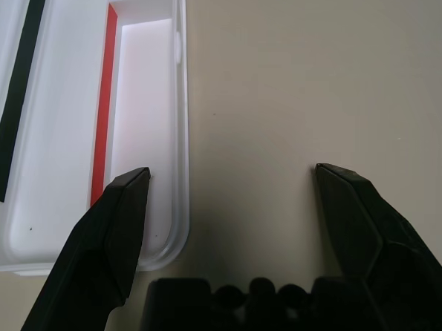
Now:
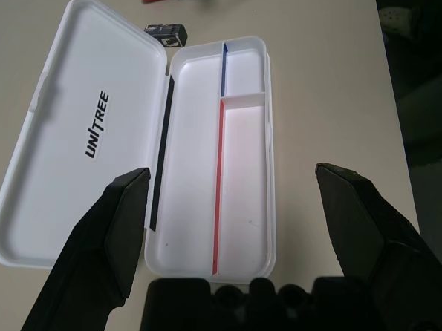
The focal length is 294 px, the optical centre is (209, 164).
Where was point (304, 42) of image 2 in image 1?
out of view
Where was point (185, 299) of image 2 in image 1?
on the gripper
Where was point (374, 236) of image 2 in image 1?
on the gripper
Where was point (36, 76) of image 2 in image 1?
out of view
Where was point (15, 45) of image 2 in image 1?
out of view
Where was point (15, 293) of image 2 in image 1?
out of view
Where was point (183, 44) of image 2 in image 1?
out of view
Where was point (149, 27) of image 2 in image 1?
out of view
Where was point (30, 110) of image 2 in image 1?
out of view
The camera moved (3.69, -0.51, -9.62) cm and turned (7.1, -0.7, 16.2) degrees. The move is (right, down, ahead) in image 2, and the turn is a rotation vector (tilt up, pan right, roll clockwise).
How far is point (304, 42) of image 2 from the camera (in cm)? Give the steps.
Match in image 1: out of view, so can't triangulate
Depth by eye ≈ 25.5 cm
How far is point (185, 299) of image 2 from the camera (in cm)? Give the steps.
Match in image 1: it moves with the camera, so can't triangulate
Depth by eye ≈ 6.2 cm
